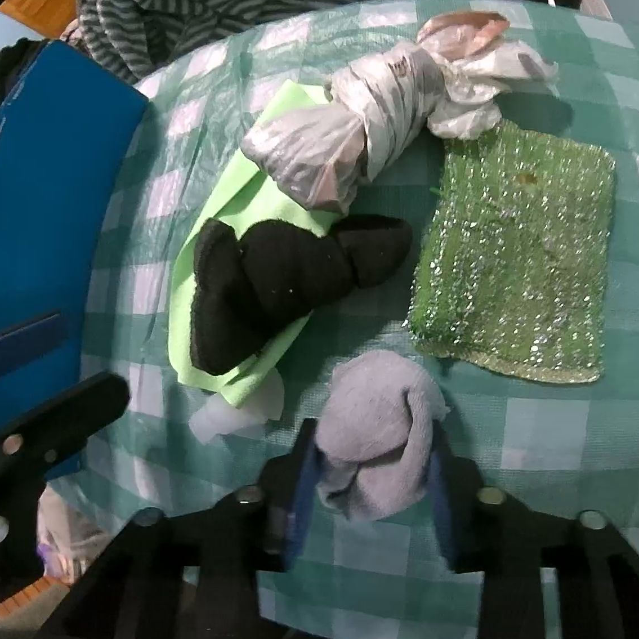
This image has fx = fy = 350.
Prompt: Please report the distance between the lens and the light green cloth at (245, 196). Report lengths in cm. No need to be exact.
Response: The camera is 15 cm from the light green cloth at (245, 196).

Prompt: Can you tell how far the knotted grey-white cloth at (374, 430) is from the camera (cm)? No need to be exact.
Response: It's 10 cm away.

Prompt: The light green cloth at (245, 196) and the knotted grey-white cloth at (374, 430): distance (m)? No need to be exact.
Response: Around 0.13 m.

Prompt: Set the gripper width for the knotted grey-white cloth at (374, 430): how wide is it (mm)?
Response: It's about 36 mm across.

